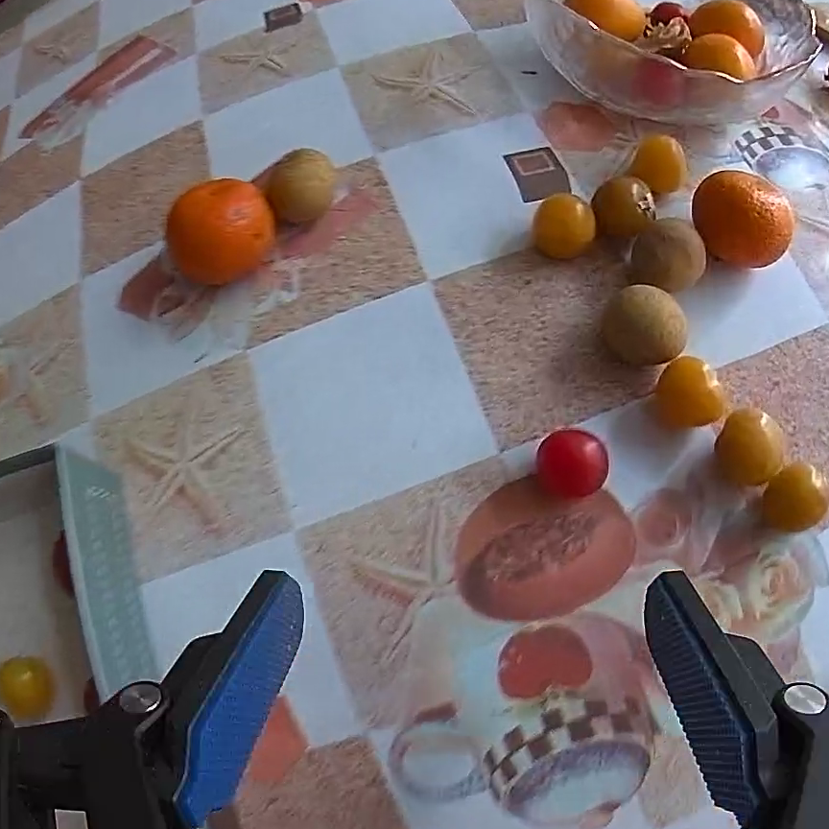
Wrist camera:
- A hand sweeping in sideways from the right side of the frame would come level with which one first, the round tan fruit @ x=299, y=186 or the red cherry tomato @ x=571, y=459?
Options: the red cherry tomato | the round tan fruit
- the red cherry tomato
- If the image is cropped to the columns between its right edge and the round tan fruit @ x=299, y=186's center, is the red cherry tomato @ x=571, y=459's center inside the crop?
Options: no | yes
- yes
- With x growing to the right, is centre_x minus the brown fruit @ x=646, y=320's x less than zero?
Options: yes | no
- yes
